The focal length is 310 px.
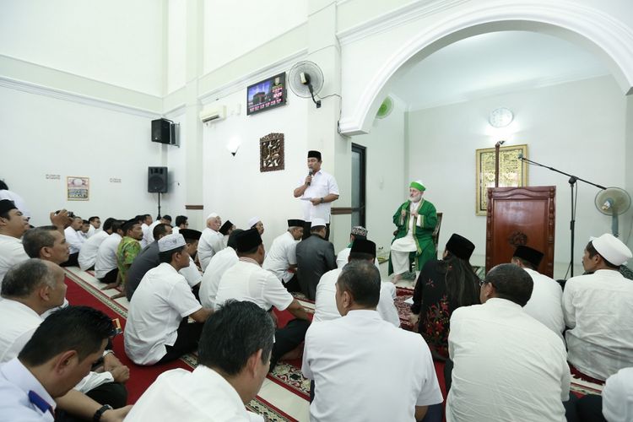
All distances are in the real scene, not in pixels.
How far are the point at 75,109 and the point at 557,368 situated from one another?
317 inches

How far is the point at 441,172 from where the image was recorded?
6.75 metres

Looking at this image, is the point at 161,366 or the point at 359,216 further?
the point at 359,216

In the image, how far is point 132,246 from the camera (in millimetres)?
3389

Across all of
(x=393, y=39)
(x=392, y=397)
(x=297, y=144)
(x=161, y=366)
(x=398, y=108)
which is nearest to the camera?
(x=392, y=397)

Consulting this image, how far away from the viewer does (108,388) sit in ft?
4.66

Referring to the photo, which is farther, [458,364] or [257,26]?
[257,26]

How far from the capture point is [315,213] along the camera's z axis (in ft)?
12.8

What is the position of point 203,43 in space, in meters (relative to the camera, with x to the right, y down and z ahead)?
(-2.35, -3.49, 6.38)

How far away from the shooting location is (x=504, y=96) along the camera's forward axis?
19.7 feet

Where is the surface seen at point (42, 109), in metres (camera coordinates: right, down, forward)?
(-5.18, -1.92, 5.79)

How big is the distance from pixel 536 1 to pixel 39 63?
785 cm

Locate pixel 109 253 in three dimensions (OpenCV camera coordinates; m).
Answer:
(-2.70, 0.56, 3.99)

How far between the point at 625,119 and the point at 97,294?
7987mm

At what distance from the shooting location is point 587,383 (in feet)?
6.13

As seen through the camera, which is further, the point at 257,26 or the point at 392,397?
the point at 257,26

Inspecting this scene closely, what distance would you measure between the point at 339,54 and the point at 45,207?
604cm

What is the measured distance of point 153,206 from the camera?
725 centimetres

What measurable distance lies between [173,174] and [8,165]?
2727mm

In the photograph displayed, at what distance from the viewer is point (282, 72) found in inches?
193

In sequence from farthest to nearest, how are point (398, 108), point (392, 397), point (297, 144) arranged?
point (398, 108) > point (297, 144) > point (392, 397)

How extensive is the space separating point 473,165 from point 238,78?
4.94 m

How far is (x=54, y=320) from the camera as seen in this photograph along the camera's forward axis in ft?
2.84
